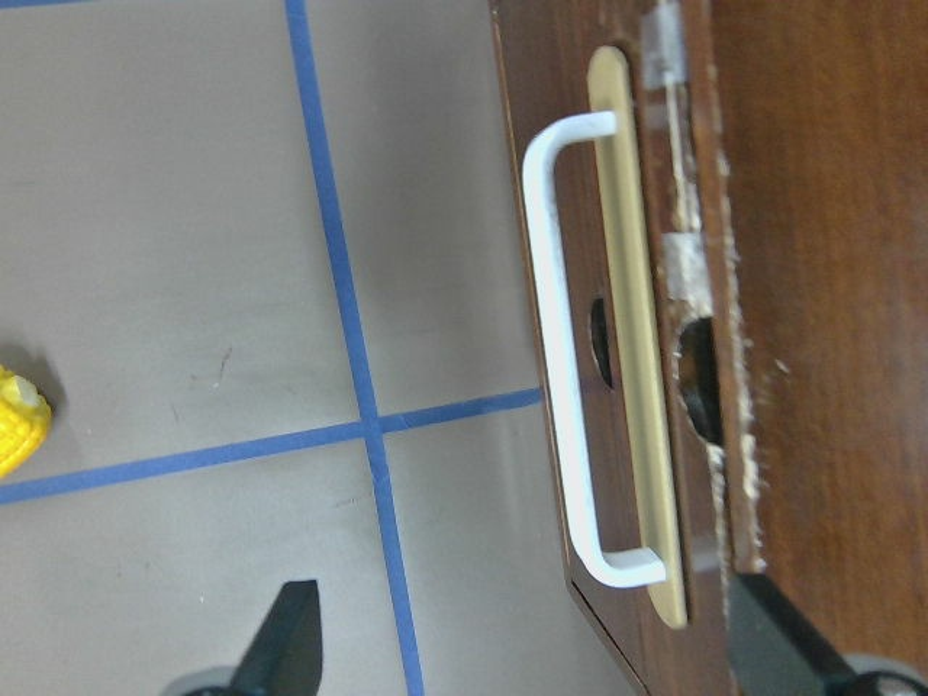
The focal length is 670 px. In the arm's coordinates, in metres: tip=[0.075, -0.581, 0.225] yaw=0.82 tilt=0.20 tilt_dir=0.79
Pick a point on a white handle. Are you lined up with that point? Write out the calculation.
White handle: pixel (624, 569)
Where the gripper would land: (414, 406)
Gap right in the picture: about 0.058 m
Gap up in the picture: about -0.032 m
Picture right, in the arm's axes = (cos(yaw), sin(yaw)) = (cos(0.82), sin(0.82)) = (0.682, 0.731)
Picture up, in the arm's axes = (-sin(yaw), cos(yaw)) = (-0.731, 0.682)
Move = gap right * picture right + gap up * picture up = 0.058 * (0.682, 0.731) + (-0.032) * (-0.731, 0.682) = (0.063, 0.021) m
New position = tip + move = (0.075, -0.581) + (0.063, 0.021) = (0.138, -0.560) m
Length of the move = sqrt(0.063^2 + 0.021^2) = 0.066 m
Lined up (within 0.02 m)? 0.066 >= 0.02, so no
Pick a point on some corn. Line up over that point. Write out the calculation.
Corn: pixel (23, 409)
Where the gripper would land: (414, 406)
Gap right in the picture: about -0.187 m
Gap up in the picture: about 0.017 m
Picture right, in the arm's axes = (cos(yaw), sin(yaw)) = (cos(0.82), sin(0.82)) = (0.682, 0.731)
Picture up, in the arm's axes = (-sin(yaw), cos(yaw)) = (-0.731, 0.682)
Move = gap right * picture right + gap up * picture up = -0.187 * (0.682, 0.731) + 0.017 * (-0.731, 0.682) = (-0.140, -0.125) m
New position = tip + move = (0.075, -0.581) + (-0.140, -0.125) = (-0.065, -0.706) m
Length of the move = sqrt((-0.140)^2 + (-0.125)^2) = 0.188 m
Already lined up (within 0.02 m)? 0.188 >= 0.02, so no
